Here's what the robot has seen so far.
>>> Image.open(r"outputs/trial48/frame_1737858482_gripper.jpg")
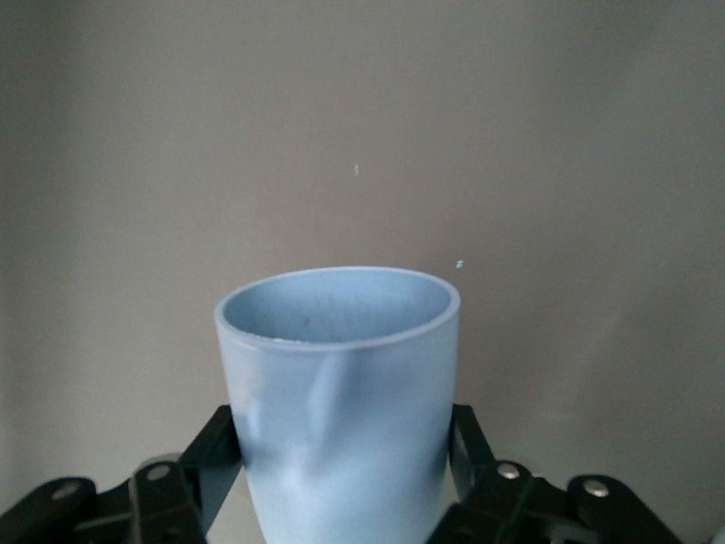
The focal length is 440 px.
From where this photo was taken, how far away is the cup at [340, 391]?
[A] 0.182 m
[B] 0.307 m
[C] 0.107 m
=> [C]
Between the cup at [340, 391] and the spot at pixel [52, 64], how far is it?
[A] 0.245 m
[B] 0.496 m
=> [B]
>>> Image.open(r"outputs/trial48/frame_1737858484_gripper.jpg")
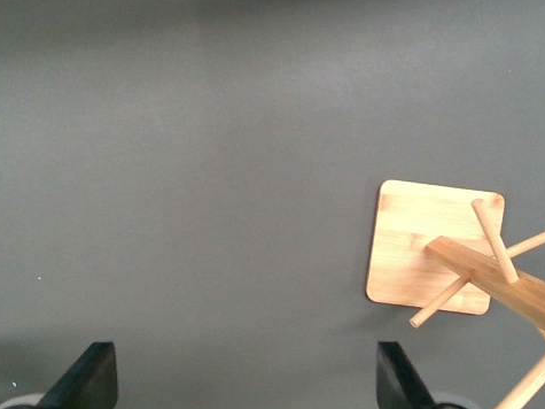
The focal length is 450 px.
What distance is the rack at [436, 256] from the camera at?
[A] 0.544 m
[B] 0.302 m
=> [A]
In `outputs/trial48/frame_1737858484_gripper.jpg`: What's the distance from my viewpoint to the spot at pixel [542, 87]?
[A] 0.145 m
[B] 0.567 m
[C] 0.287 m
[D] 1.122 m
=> [B]
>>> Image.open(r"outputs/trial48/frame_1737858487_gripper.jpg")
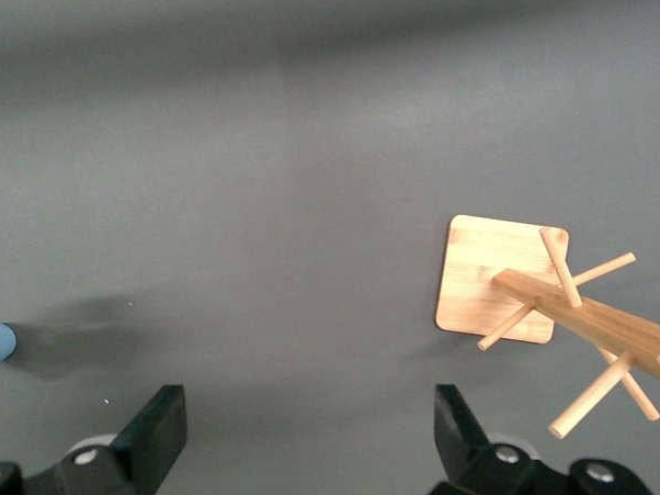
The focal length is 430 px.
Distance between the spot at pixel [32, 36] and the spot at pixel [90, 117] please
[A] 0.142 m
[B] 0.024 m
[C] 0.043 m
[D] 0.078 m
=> [A]
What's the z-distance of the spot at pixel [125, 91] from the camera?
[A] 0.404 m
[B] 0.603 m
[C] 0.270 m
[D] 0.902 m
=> [B]
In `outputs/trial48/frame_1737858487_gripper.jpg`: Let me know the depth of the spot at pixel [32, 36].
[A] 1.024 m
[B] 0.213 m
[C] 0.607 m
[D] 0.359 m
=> [C]
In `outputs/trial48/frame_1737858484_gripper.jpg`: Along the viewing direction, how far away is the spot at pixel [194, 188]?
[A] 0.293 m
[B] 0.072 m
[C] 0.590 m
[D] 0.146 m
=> [C]
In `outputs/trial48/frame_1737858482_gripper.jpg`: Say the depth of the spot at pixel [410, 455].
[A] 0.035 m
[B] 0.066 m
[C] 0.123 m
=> [C]
